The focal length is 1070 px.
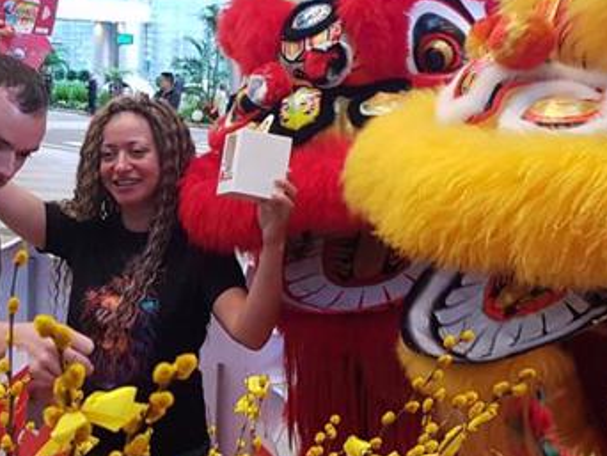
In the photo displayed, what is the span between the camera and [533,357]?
4.72ft

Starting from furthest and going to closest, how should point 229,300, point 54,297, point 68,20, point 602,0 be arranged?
point 68,20
point 54,297
point 229,300
point 602,0

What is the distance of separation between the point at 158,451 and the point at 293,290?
0.38m

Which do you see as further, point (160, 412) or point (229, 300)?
point (229, 300)

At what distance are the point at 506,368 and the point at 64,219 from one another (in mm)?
998

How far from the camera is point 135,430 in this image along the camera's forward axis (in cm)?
66

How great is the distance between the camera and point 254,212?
181 centimetres

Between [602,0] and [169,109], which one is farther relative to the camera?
[169,109]

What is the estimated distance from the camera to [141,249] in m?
1.99

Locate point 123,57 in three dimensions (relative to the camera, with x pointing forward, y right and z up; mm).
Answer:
(36831, -6273, 5922)

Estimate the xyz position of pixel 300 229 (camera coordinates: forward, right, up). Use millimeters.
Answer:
(1774, -6, -3)

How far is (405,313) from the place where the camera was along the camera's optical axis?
1.57 meters

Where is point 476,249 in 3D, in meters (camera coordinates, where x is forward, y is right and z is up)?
(1.31, 0.21, -0.03)

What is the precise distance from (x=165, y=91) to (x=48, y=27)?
3.38 metres

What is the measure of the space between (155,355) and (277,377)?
110 centimetres

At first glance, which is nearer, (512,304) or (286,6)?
(512,304)

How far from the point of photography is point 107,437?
1790mm

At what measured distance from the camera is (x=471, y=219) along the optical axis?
130cm

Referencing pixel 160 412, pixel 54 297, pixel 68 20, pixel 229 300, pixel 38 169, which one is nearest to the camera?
pixel 160 412

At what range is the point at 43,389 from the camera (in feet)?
3.76

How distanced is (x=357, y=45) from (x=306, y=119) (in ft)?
0.52

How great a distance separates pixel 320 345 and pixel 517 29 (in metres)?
0.69

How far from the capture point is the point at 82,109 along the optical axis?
86.0ft
